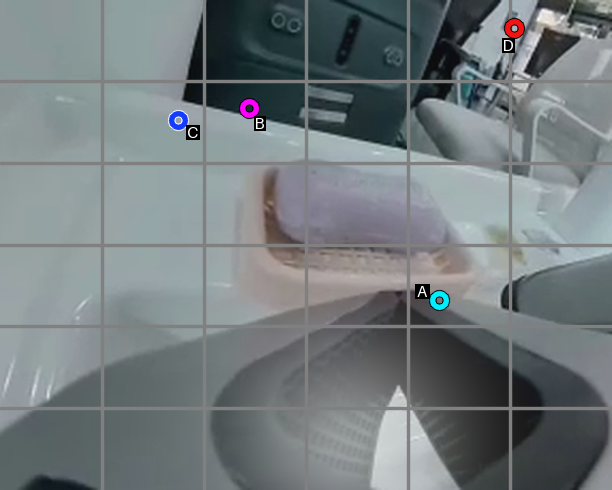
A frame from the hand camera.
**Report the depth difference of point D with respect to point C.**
417.8 centimeters.

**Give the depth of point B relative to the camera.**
48.5 centimeters.

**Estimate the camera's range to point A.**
10.3 centimeters.

